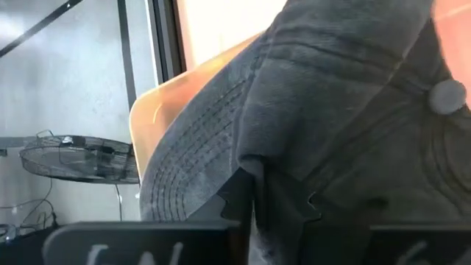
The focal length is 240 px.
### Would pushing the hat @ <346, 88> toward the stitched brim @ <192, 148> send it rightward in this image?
no

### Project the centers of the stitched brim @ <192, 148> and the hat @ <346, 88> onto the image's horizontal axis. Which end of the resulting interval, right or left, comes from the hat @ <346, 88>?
right

